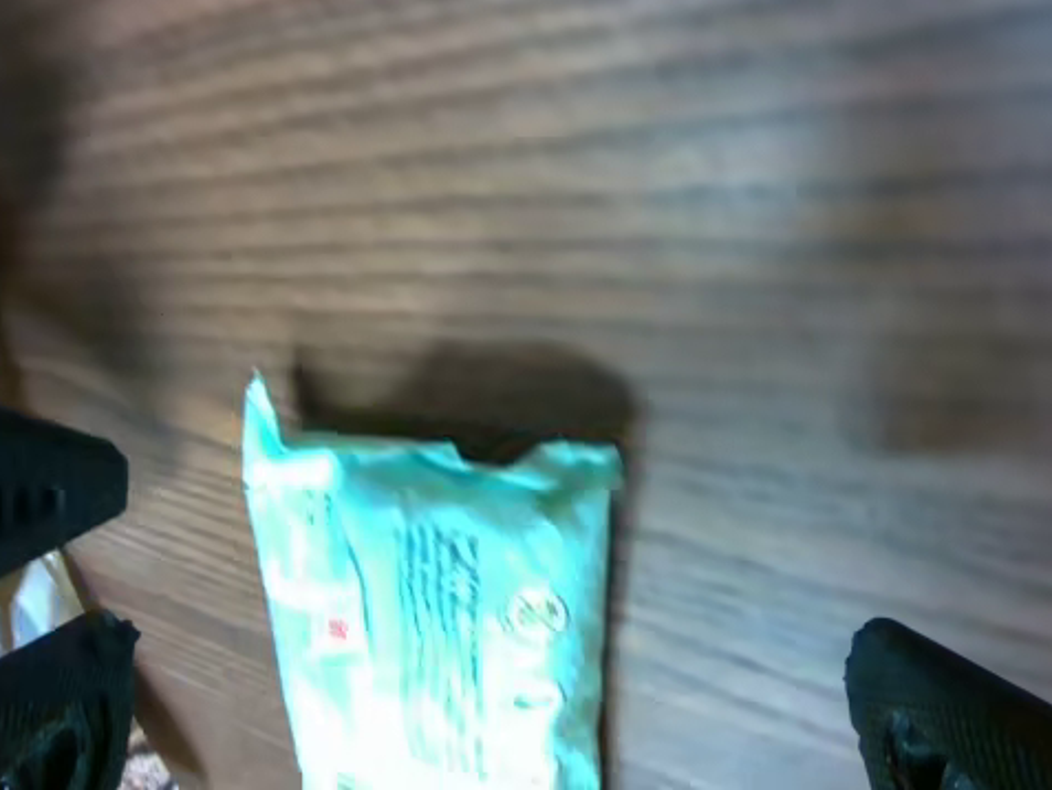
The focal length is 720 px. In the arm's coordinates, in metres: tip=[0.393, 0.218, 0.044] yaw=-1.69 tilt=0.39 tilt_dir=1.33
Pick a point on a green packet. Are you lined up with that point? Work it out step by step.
Green packet: pixel (433, 554)
Going straight down, the gripper lands at: (583, 522)
Offset right in the picture ≈ -0.026 m
Offset up in the picture ≈ -0.009 m
Picture right, in the arm's axes = (cos(yaw), sin(yaw)) = (cos(-1.69), sin(-1.69)) = (-0.119, -0.993)
Picture up, in the arm's axes = (-sin(yaw), cos(yaw)) = (0.993, -0.119)
Move = offset right × picture right + offset up × picture up = -0.026 × (-0.119, -0.993) + (-0.009) × (0.993, -0.119) = (-0.006, 0.027) m
Target = tip + move = (0.393, 0.218) + (-0.006, 0.027) = (0.387, 0.245) m
Distance to move = √((-0.006)² + 0.027²) = 0.028 m
Lined up (within 0.02 m)? 0.028 ≥ 0.02, so no
